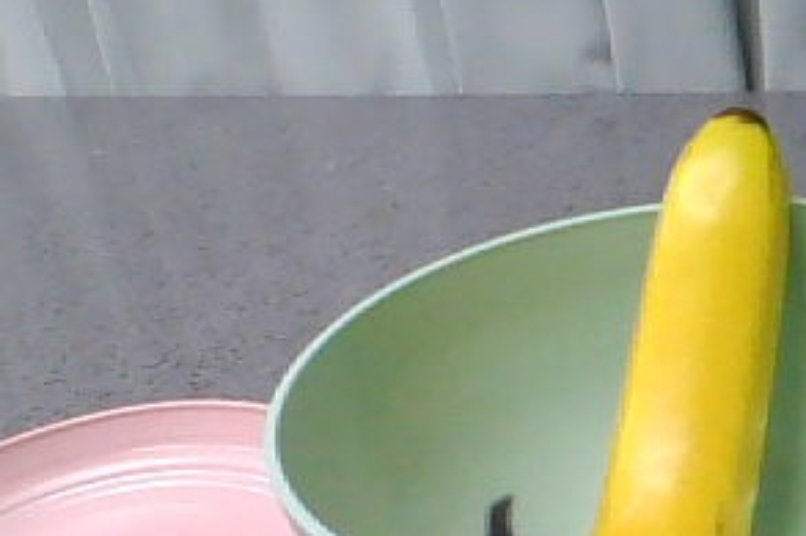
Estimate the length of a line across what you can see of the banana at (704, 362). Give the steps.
True size ≈ 4.0 cm
Opposite edges: (634, 351), (777, 375)
Apparent size = √((777 − 634)² + (375 − 351)²) = 145 px
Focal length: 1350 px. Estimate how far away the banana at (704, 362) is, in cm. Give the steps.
Distance from the camera = focal length × true size / apparent size = 1350 × 4.0 / 145 = 37.2 cm
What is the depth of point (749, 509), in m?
0.364
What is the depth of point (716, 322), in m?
0.369
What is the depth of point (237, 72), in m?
1.010
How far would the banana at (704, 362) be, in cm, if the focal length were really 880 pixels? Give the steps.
Distance from the camera = focal length × true size / apparent size = 880 × 4.0 / 145 = 24.3 cm
